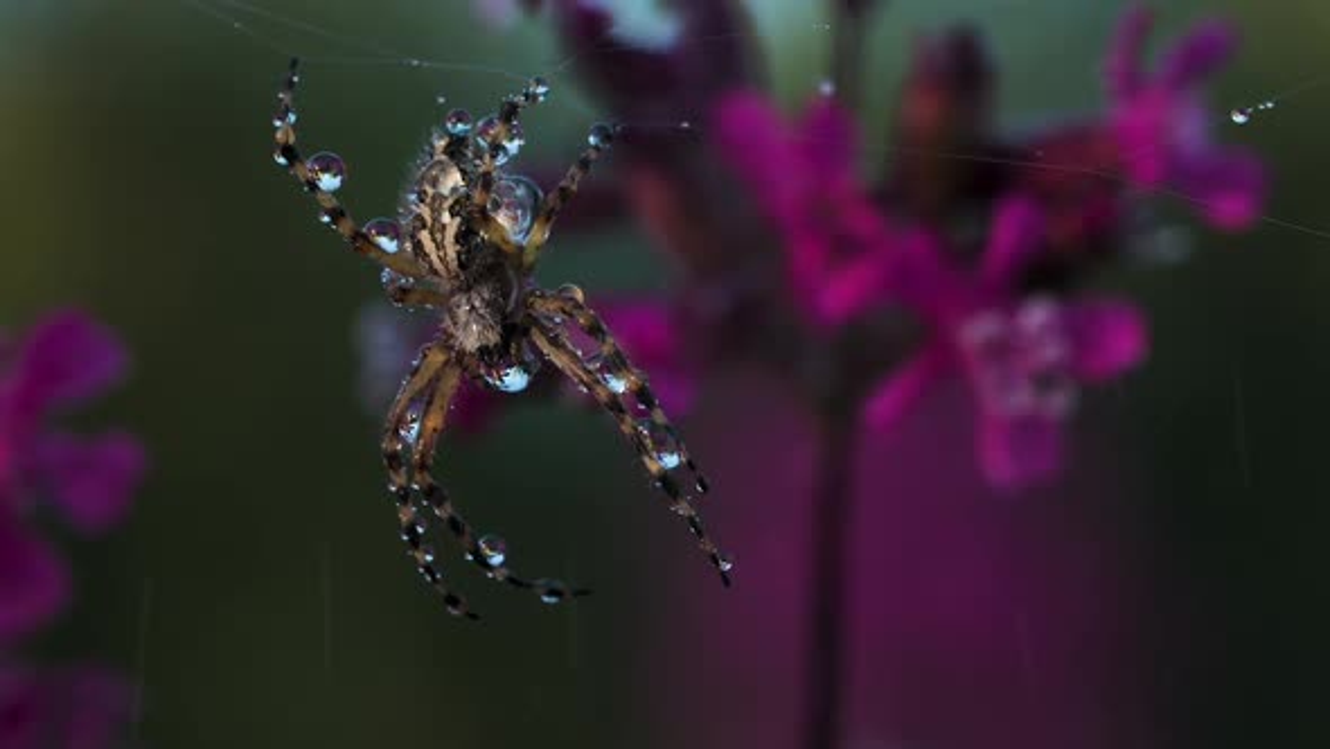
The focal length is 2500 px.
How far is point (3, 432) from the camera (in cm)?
13.1
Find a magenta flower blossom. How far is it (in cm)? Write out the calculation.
Location: (1008, 348)
Edges: (936, 240), (1060, 463)
Size in pixels = √((1060 − 936)² + (463 − 240)²) = 255 px
Actual size ≈ 1.3 cm
Distance from the camera = focal length × actual size / size in pixels = 2500 × 1.3 / 255 = 12.7 cm
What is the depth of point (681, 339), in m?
0.131
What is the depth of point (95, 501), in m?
0.135
